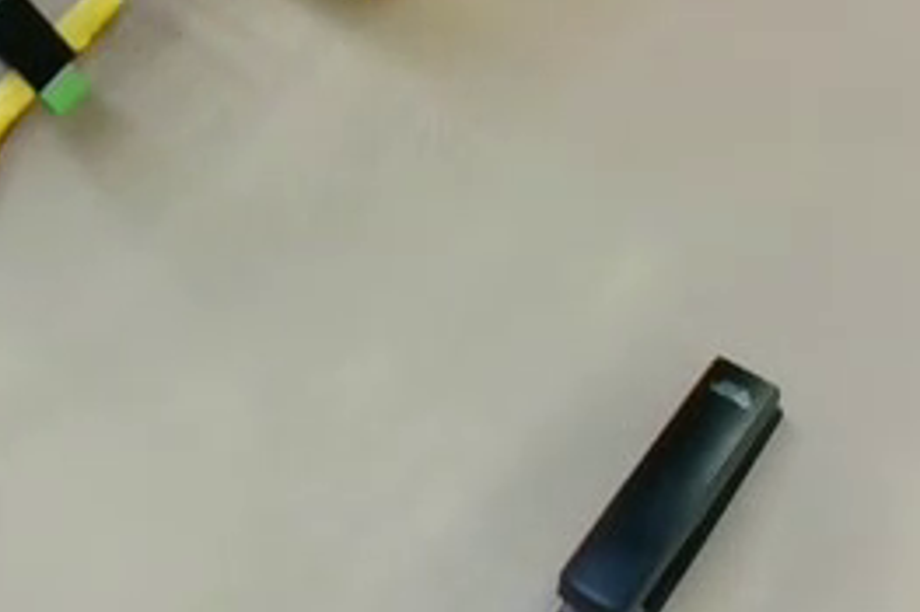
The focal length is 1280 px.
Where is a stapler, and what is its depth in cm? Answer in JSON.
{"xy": [669, 508], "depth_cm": 43.8}
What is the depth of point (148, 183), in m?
0.66
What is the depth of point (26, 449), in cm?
63.7
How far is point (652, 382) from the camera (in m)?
0.51
